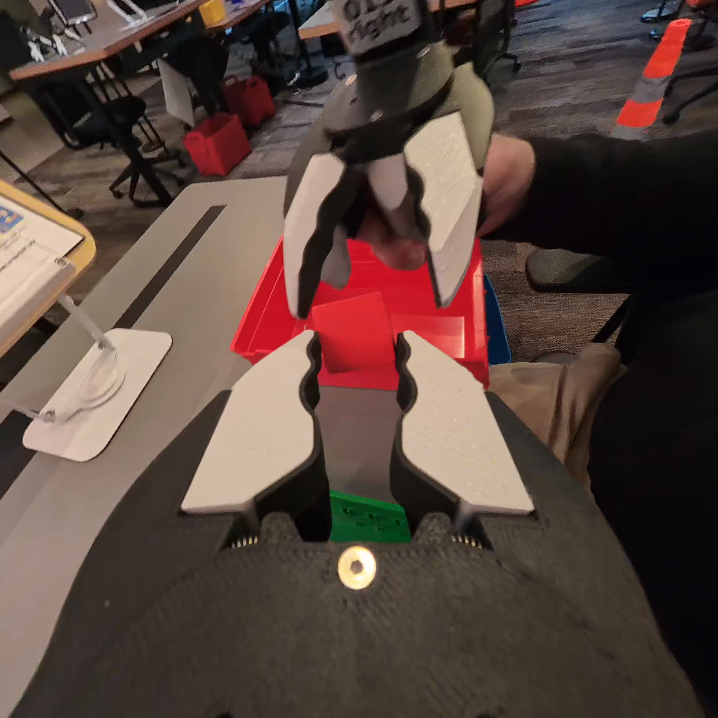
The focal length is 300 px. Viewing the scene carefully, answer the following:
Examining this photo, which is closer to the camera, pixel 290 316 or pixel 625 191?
pixel 625 191

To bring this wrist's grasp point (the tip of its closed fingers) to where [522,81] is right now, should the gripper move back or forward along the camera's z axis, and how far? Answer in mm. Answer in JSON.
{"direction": "forward", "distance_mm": 2306}

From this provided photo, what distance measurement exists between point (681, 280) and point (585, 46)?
381.8 cm

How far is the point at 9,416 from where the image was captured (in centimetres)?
50.7

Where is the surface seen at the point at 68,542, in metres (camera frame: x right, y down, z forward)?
(-0.358, 0.226, 0.372)

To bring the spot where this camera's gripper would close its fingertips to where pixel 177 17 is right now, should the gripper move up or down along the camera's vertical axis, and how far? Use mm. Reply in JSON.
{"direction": "up", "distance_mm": 2126}

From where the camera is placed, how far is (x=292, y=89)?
3.438 metres

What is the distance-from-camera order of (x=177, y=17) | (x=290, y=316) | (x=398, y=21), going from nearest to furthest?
(x=398, y=21), (x=290, y=316), (x=177, y=17)

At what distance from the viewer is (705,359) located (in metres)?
0.222

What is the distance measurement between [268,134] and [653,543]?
3580 mm

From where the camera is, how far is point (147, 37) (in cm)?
189.7

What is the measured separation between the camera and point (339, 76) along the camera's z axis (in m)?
3.369

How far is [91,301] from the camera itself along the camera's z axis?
64.5cm

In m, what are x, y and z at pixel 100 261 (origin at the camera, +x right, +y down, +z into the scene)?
(-1.836, -0.694, 2.138)

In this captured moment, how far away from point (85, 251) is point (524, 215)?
0.554 meters

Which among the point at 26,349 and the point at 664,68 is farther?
the point at 26,349

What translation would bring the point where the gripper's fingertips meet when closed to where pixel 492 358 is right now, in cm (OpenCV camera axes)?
(40.1, 0.7, 76.3)

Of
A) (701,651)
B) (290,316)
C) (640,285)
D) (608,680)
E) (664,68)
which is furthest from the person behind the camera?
(664,68)

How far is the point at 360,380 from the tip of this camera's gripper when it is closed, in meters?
0.235

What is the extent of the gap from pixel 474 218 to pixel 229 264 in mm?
605

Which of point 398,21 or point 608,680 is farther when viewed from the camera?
point 398,21

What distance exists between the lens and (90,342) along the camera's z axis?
0.571 meters

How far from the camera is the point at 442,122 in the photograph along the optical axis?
0.140 meters

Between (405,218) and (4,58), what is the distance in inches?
121.75

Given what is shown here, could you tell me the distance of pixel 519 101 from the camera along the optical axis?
2280mm

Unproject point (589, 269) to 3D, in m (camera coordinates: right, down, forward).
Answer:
(0.272, -0.105, 0.356)

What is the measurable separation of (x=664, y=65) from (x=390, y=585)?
4.942 ft
